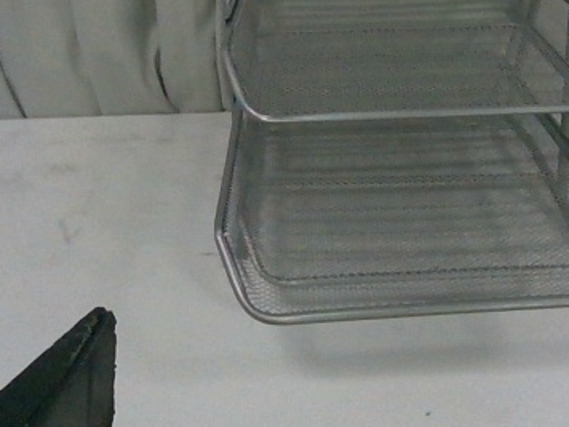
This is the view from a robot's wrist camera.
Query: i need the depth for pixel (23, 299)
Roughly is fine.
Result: Roughly 0.51 meters.
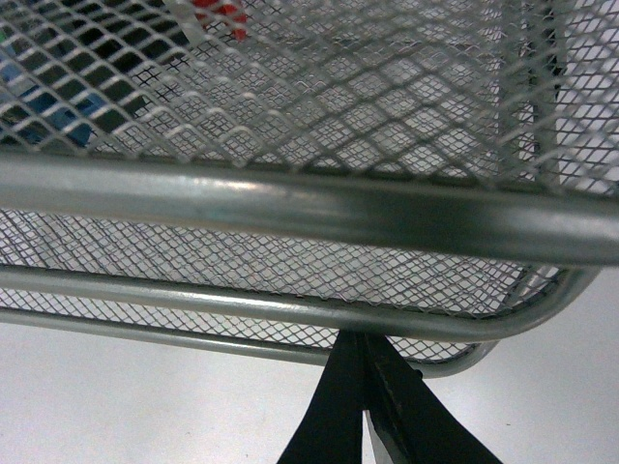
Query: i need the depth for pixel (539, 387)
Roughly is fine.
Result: Roughly 0.17 meters.
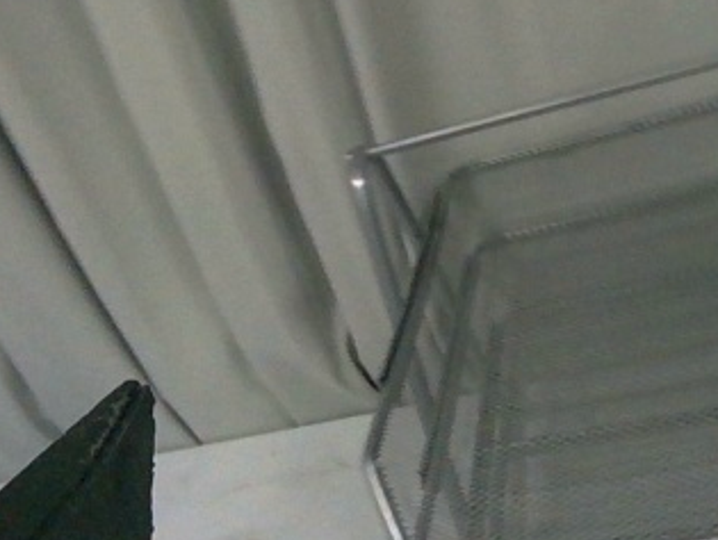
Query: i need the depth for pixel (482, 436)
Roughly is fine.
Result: Roughly 0.60 meters.
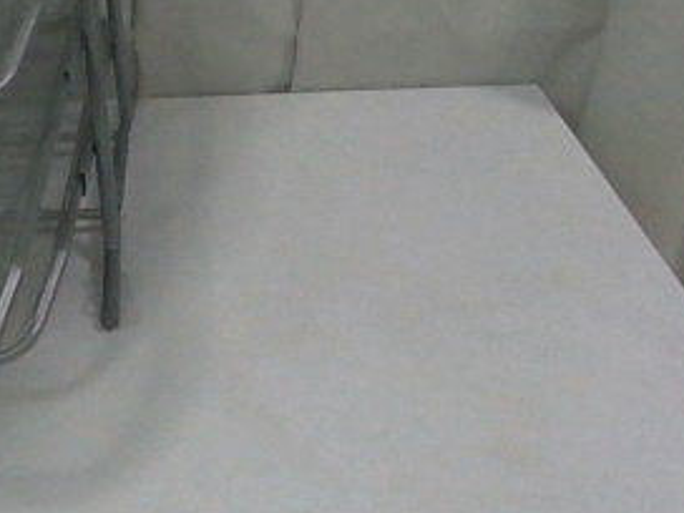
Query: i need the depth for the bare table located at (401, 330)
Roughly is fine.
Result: Roughly 0.54 meters.
